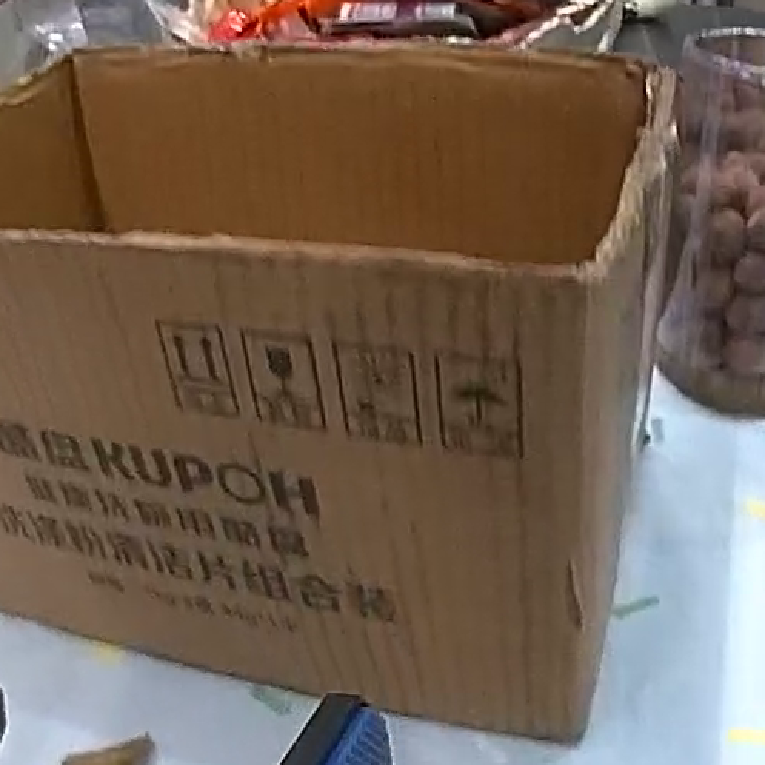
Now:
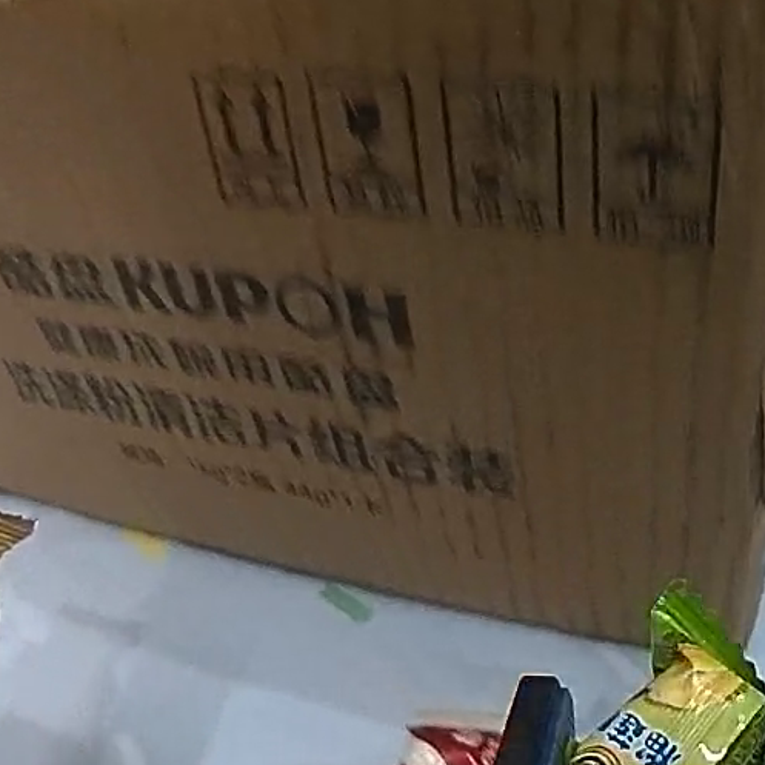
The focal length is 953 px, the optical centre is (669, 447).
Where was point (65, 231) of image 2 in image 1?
[52, 414]
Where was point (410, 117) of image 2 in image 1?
[312, 363]
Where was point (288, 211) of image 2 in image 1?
[227, 419]
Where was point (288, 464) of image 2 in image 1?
[226, 593]
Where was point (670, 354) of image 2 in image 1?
[500, 525]
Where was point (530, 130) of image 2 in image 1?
[395, 377]
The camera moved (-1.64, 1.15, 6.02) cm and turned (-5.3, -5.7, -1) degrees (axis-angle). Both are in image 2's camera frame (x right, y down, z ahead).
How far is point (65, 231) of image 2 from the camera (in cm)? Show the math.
Same point in image 1: (52, 414)
Lens distortion: too large to triangulate
Estimated depth ≈ 15.2 cm
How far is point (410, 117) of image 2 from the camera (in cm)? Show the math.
Same point in image 1: (312, 363)
Lens distortion: too large to triangulate
Estimated depth ≈ 12.4 cm
